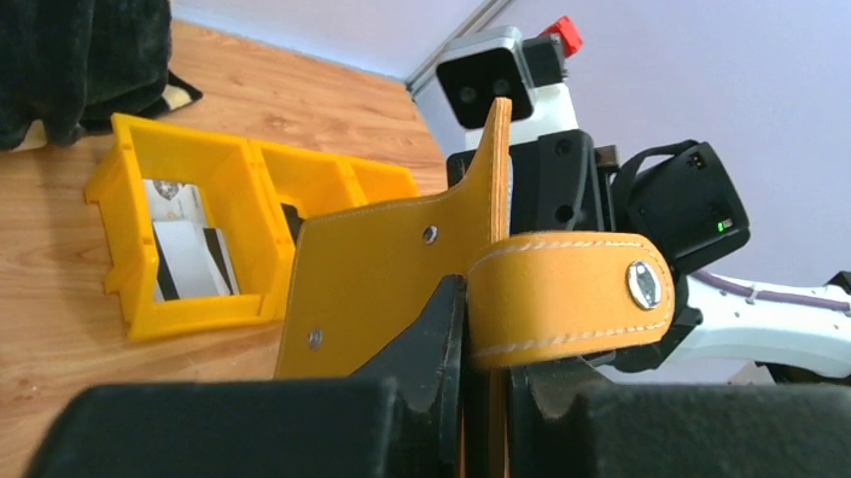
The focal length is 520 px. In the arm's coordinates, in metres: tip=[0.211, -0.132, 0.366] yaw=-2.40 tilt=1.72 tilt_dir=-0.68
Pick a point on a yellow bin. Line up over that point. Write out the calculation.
Yellow bin: at (254, 175)
Spot straight below the gripper: below the picture
Gap right in the picture ≈ -0.054 m
Gap up in the picture ≈ 0.314 m
Picture right, in the arm's axes = (cos(yaw), sin(yaw)) = (cos(-2.40), sin(-2.40)) = (-0.737, -0.675)
Picture up, in the arm's axes = (-sin(yaw), cos(yaw)) = (0.675, -0.737)
Move = gap right × picture right + gap up × picture up = -0.054 × (-0.737, -0.675) + 0.314 × (0.675, -0.737) = (0.252, -0.195) m
New position = tip + move = (0.211, -0.132) + (0.252, -0.195) = (0.463, -0.327) m
Distance to move = √(0.252² + (-0.195)²) = 0.319 m
Lined up before moving (within 0.02 m)? 0.319 ≥ 0.02, so no
